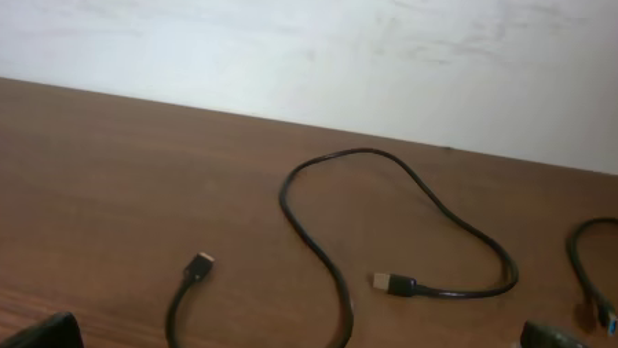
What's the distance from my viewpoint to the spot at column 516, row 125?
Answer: ~0.597 m
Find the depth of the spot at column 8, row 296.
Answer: ~0.309 m
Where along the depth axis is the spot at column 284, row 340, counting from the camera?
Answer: ~0.304 m
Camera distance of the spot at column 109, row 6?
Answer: ~0.598 m
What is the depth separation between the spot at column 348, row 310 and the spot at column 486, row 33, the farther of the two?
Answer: ~0.215 m
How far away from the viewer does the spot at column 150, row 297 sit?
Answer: ~0.324 m
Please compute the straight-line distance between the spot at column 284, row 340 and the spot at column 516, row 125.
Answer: ~0.451 m
